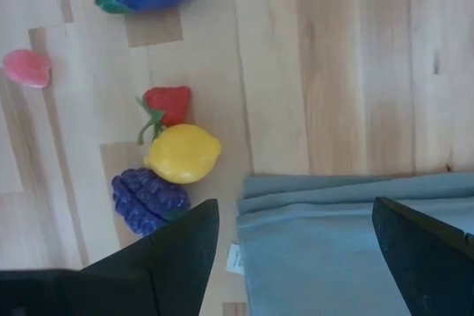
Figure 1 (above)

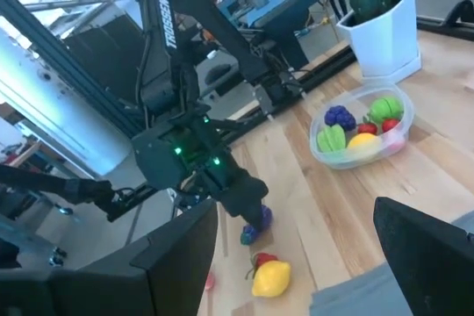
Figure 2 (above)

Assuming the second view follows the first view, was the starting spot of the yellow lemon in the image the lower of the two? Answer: No
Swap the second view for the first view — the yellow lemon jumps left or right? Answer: Left
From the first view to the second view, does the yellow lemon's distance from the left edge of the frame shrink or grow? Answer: Grow
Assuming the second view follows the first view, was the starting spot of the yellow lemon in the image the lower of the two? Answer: No
